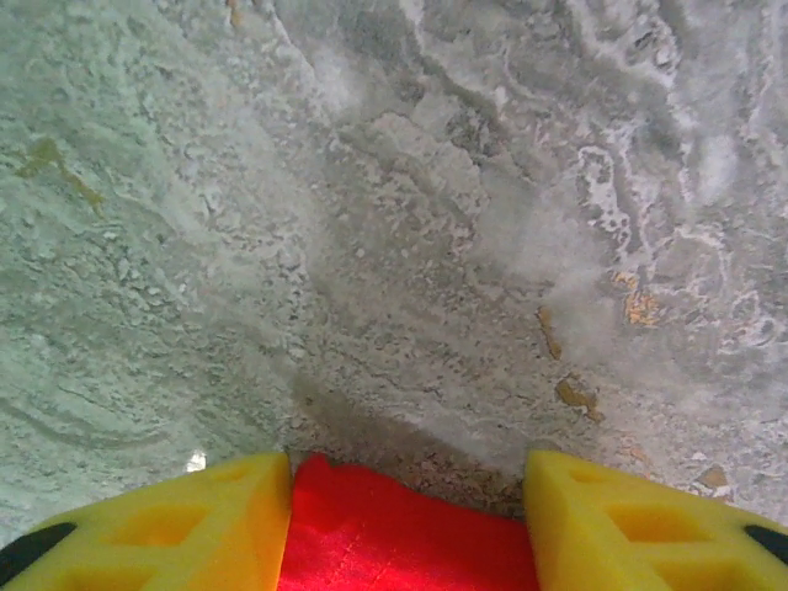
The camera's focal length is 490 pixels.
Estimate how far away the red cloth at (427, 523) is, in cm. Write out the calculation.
Physical size ≈ 4.3 cm
Endpoints: (291, 523), (517, 523)
Apparent size = 517 − 291 = 226 px
Depth = focal length × physical size / apparent size = 490 × 4.3 / 226 = 9.3 cm
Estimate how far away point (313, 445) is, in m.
0.091
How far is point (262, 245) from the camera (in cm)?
8.1
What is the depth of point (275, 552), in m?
0.084
